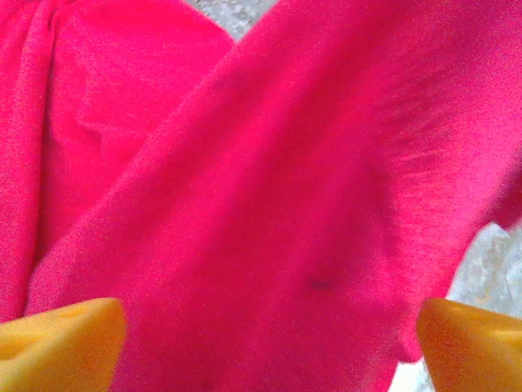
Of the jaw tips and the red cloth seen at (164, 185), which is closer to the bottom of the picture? The jaw tips.
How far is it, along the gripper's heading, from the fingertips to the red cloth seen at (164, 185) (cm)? About 9.2 cm.
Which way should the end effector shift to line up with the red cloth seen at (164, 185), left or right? Left.
